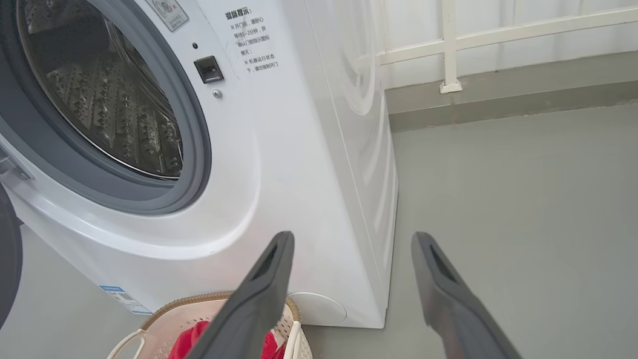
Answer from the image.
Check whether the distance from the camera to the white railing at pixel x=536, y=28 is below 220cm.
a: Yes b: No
a

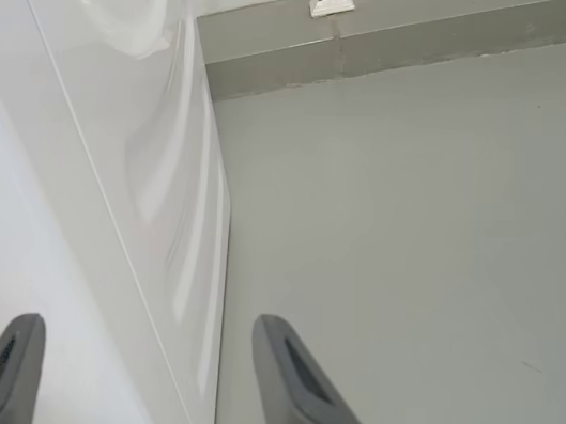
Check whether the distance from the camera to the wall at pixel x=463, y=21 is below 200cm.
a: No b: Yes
b

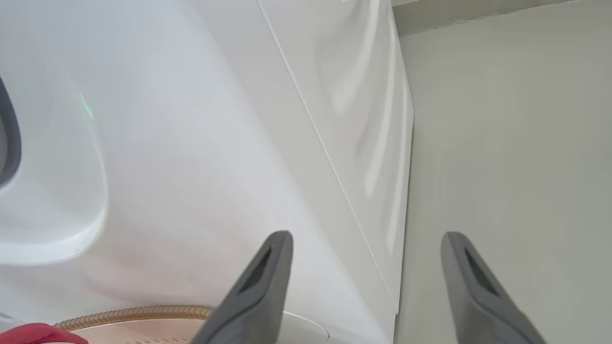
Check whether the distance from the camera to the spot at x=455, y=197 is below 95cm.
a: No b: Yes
b

